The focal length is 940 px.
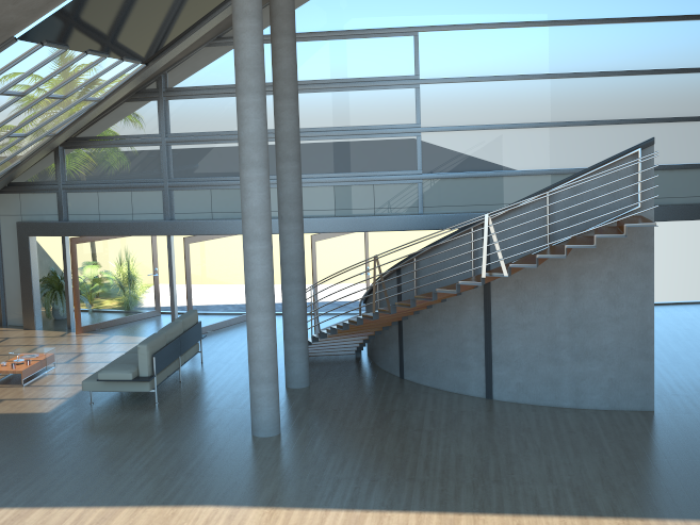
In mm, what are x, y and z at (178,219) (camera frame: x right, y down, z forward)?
(-3373, -838, 18425)

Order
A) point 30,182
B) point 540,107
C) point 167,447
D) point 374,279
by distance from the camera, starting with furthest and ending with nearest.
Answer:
point 30,182
point 540,107
point 374,279
point 167,447

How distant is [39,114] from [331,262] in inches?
240

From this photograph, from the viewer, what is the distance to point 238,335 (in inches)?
724

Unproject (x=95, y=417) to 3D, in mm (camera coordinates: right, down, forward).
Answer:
(-3589, 2192, 13239)

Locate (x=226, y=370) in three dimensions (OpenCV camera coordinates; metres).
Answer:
(-2.06, 1.79, 15.74)

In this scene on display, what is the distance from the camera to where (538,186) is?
17942 mm

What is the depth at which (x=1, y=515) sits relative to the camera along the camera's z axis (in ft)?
32.3

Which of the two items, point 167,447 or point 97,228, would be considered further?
point 97,228

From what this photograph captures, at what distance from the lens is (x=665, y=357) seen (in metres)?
15.8

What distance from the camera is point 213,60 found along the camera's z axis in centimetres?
1802

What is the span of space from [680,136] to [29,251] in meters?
13.1

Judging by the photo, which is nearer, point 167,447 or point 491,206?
point 167,447

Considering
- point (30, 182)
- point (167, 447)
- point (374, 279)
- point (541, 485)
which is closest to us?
point (541, 485)

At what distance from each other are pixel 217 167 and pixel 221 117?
3.20ft

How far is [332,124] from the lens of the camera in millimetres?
17882

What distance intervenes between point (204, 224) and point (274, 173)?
1691mm

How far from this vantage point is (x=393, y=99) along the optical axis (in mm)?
17734

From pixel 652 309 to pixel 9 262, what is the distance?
13.4 m

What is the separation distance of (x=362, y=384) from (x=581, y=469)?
449cm

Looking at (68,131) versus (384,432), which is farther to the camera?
(68,131)

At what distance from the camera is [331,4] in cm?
1758

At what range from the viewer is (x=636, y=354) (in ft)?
42.0
